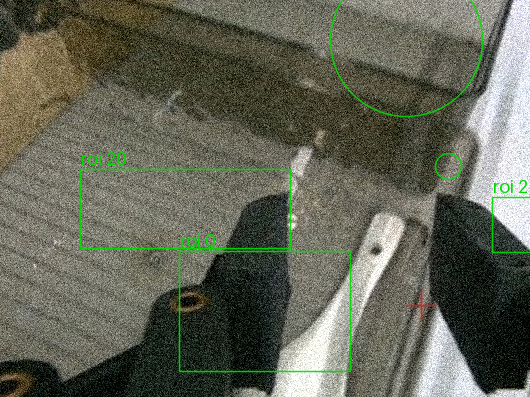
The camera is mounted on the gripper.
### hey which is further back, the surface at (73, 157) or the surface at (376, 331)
surface at (73, 157)

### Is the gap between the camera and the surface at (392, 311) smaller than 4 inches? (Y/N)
N.

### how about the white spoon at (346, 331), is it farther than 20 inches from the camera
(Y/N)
N.

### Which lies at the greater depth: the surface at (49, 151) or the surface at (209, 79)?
surface at (49, 151)

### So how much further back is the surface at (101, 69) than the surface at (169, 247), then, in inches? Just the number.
1.4

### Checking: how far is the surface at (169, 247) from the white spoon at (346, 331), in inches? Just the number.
4.0

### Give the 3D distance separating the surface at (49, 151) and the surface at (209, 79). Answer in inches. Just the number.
4.6

